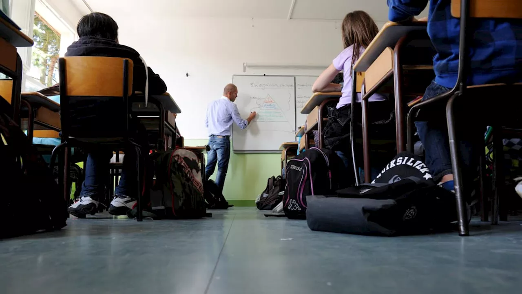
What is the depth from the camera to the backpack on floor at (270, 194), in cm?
368.9
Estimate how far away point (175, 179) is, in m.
1.95
